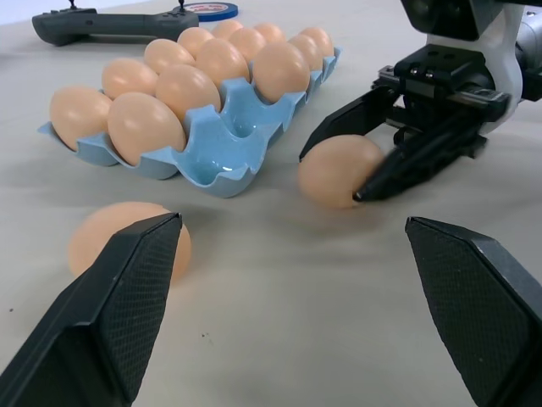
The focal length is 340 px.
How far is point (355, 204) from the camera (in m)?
0.180
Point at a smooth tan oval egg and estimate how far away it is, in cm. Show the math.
Location: (337, 165)
Edges: (316, 202), (357, 135)
Span in the image = √((357 − 316)² + (202 − 135)²) = 79 px
Actual span ≈ 4.1 cm
Distance from the camera = focal length × actual span ÷ span in the image = 340 × 4.1 ÷ 79 = 17.6 cm
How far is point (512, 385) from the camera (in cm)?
6.1
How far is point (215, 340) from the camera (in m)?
0.131
